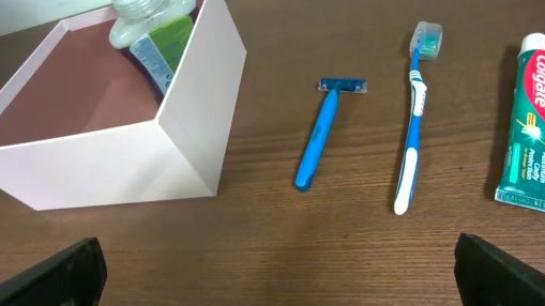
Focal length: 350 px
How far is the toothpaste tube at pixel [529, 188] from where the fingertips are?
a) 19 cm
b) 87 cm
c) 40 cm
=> a) 19 cm
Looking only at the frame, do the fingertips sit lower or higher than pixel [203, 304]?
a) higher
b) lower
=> a) higher
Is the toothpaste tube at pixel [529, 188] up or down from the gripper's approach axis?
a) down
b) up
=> a) down
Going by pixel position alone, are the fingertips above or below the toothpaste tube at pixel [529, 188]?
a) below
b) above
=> a) below
